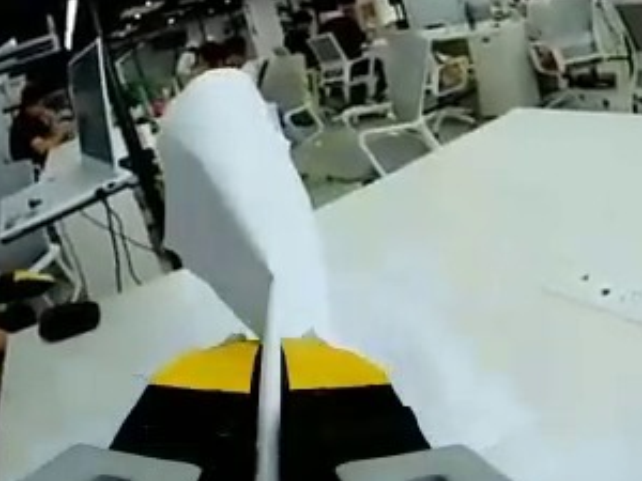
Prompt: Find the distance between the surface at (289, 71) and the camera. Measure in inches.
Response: 116.8 inches

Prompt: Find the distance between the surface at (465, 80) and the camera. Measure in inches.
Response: 127.5 inches

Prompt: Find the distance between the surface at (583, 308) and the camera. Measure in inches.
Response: 15.3 inches

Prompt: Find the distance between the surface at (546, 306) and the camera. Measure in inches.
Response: 16.2 inches

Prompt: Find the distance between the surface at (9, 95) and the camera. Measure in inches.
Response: 156.1 inches

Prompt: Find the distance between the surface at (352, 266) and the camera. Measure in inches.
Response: 23.2 inches

